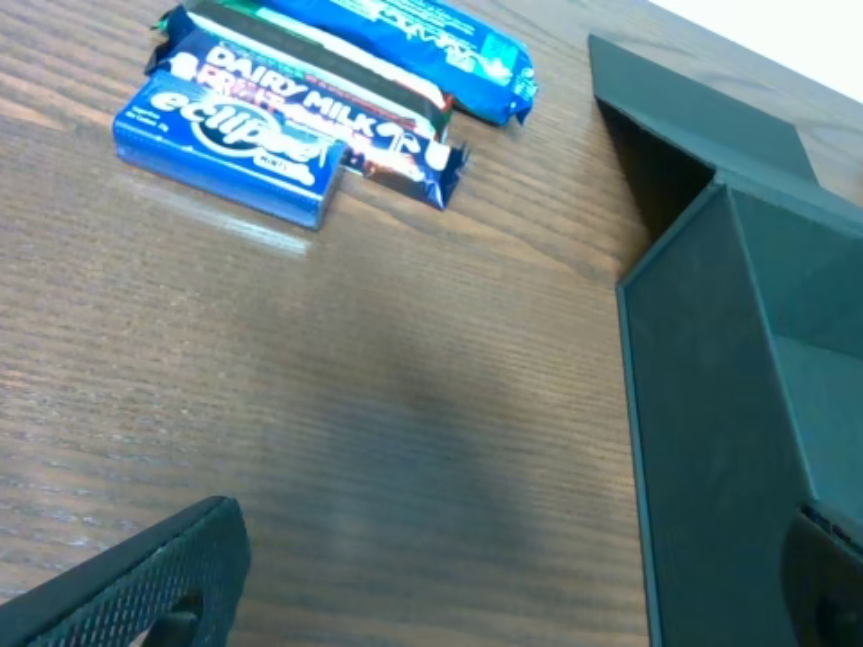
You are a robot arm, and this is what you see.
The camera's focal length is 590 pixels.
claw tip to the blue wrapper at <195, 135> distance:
201 millimetres
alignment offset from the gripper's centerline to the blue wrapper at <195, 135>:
left by 119 millimetres; up by 39 millimetres
